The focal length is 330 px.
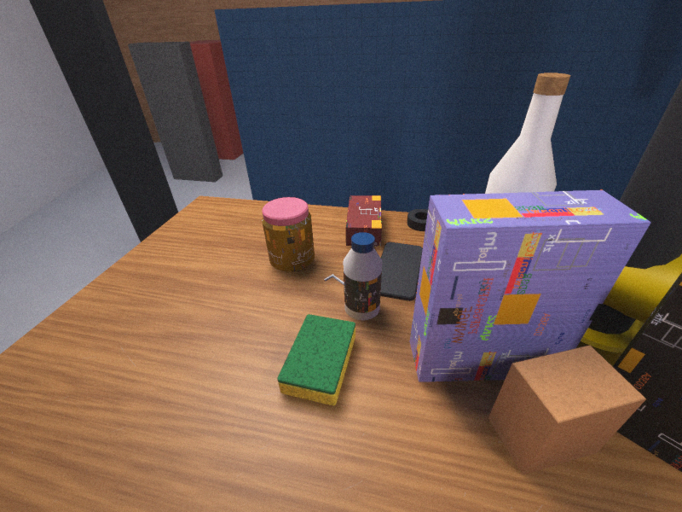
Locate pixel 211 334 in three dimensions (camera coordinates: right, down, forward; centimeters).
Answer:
(-18.2, 11.0, 47.0)

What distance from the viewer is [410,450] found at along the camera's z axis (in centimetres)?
33.8

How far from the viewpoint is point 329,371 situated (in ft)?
1.253

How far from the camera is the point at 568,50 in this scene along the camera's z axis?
73.0 cm

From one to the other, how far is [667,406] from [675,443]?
0.042 metres

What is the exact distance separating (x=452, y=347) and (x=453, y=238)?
14.4 centimetres

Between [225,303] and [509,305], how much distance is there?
1.300ft

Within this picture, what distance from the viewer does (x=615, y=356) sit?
1.288 ft

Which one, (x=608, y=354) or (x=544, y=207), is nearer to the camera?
(x=544, y=207)

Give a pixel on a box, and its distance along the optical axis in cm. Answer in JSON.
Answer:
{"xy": [561, 408], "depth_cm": 26.9}

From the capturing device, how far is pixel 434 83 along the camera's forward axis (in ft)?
2.697

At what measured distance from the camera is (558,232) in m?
0.276

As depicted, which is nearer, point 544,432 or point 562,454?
point 544,432

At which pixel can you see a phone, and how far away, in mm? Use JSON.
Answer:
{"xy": [400, 270], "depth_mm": 559}

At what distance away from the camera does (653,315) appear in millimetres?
291

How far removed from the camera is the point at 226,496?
31.0cm

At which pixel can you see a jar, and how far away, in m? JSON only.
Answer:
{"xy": [288, 234], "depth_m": 0.527}

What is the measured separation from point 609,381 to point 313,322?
0.310m

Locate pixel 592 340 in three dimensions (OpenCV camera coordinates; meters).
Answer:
(0.302, 0.101, 0.399)

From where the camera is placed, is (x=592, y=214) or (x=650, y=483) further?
(x=650, y=483)
